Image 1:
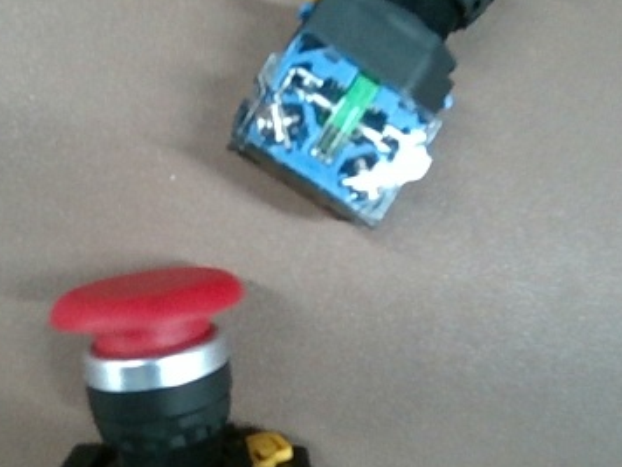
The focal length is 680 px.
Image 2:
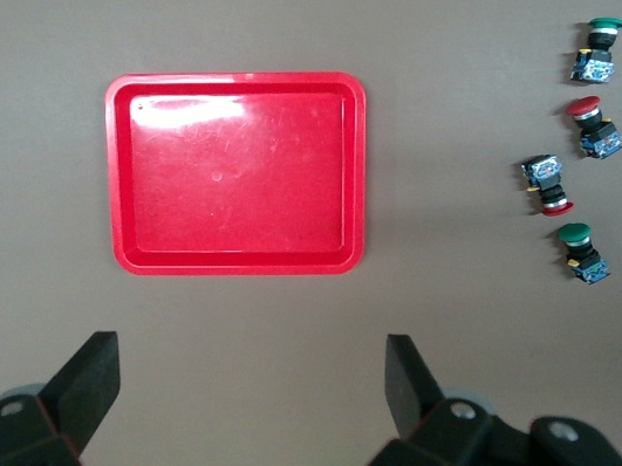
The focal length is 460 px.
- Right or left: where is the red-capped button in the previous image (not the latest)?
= left
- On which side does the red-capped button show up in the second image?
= right
